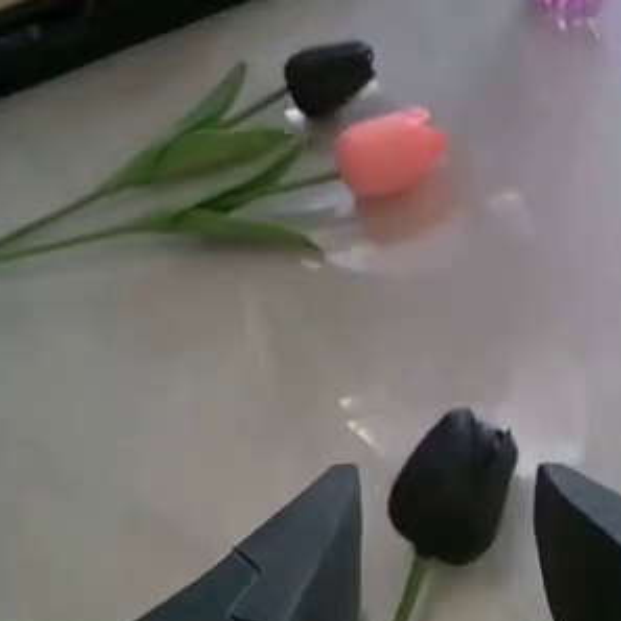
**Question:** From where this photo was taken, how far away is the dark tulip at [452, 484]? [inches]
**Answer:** 7.9 in

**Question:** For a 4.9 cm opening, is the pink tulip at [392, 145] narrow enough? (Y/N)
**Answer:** Y

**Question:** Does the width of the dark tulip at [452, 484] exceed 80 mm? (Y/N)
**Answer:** N

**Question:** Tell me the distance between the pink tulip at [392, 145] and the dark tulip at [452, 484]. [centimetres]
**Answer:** 16.0 cm

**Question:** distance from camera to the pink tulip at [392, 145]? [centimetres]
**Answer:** 29.1 cm

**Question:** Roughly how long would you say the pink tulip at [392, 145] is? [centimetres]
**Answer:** 4.9 cm

